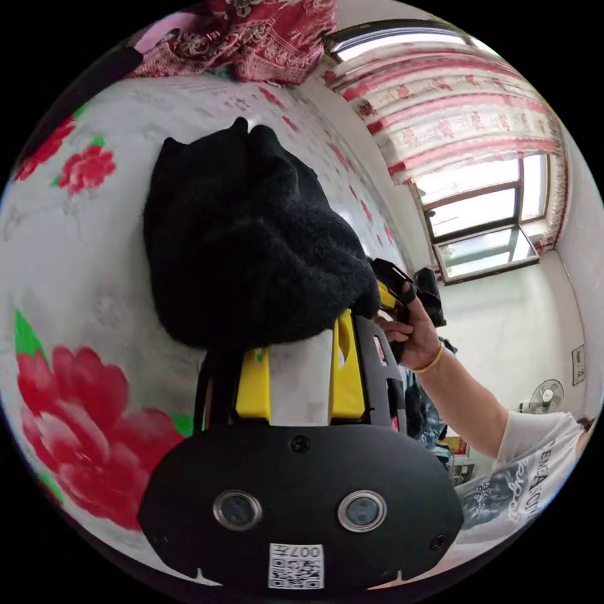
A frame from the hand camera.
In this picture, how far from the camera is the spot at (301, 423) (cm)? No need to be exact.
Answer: 20cm
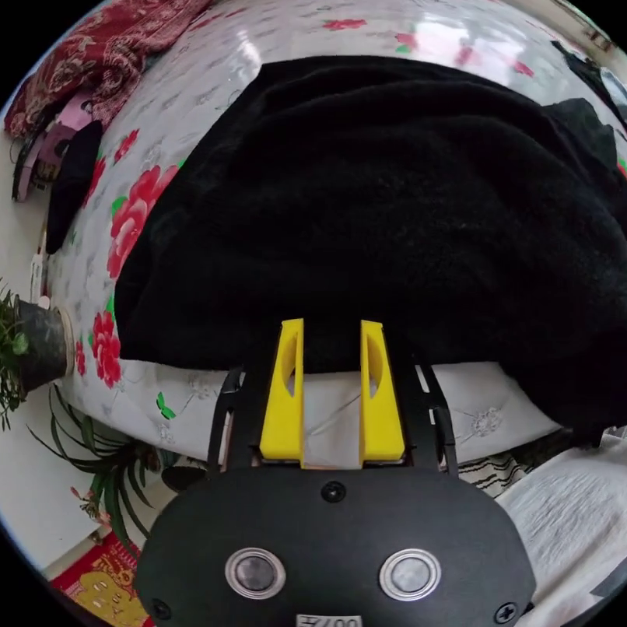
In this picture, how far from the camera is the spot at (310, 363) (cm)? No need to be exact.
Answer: 15cm
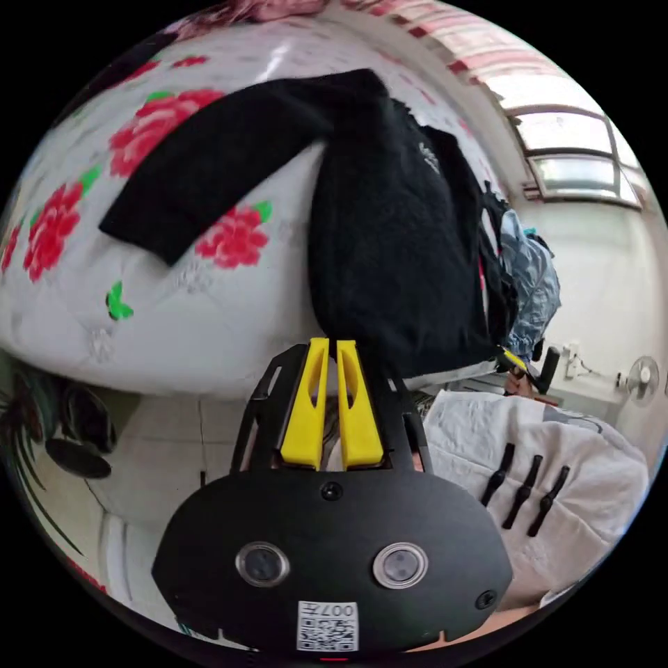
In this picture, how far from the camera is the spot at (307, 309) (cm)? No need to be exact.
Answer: 19cm
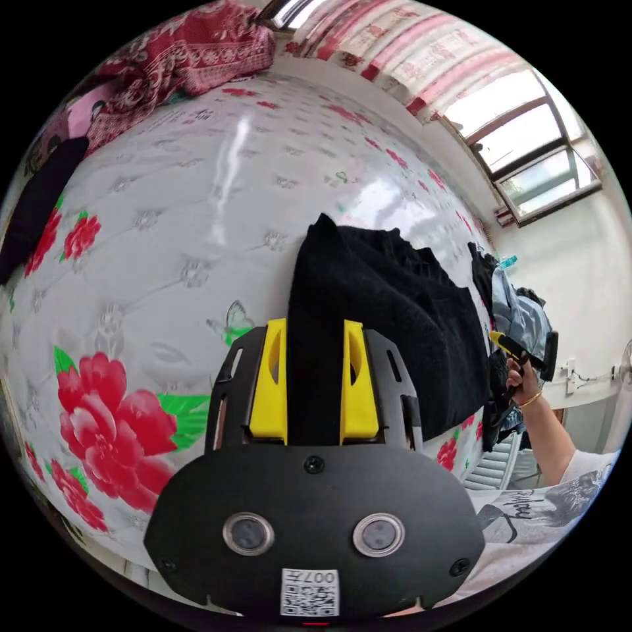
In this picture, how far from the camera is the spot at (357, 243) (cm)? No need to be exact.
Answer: 27cm
